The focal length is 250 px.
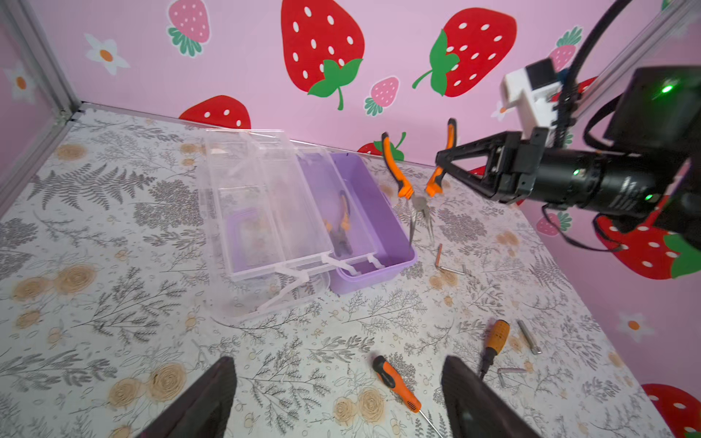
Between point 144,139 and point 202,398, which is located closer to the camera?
point 202,398

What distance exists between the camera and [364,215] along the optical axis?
1.769 ft

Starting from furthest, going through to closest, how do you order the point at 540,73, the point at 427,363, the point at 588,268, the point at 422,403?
1. the point at 588,268
2. the point at 427,363
3. the point at 422,403
4. the point at 540,73

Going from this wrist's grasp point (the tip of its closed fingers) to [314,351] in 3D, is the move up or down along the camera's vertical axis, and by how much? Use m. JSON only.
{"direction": "down", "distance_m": 0.116}

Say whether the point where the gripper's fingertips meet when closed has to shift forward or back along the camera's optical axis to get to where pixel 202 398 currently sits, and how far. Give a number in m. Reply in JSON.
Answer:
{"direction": "back", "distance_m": 0.022}

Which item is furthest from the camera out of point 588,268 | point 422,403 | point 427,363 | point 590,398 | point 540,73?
point 588,268

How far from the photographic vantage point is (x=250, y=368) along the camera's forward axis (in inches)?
12.82

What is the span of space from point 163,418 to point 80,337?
35.8 centimetres

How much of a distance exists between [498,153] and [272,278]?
0.35m

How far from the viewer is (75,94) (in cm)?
50.0

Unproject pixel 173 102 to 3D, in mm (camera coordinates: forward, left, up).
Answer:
(542, 370, 265)

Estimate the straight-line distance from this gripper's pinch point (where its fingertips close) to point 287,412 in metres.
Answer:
0.28

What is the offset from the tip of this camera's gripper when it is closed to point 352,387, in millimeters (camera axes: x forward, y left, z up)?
(255, -18, -159)

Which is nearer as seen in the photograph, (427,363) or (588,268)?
(427,363)

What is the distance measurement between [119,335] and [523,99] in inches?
21.82

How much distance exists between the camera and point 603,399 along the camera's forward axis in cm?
46.2

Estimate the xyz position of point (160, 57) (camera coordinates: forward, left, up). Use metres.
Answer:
(0.479, 0.351, 0.316)

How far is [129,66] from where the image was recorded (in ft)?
1.58

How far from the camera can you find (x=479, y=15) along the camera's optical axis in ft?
1.63

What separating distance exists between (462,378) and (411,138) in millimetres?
705

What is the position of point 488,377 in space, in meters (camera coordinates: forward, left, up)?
(0.418, -0.254, -0.236)

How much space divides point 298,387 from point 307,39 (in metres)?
0.58

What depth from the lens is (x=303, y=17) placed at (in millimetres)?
465

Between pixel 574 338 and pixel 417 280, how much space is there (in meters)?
0.37

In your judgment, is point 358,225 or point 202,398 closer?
point 202,398

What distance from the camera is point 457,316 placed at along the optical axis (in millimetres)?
468

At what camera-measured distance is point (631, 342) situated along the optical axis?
1.850ft
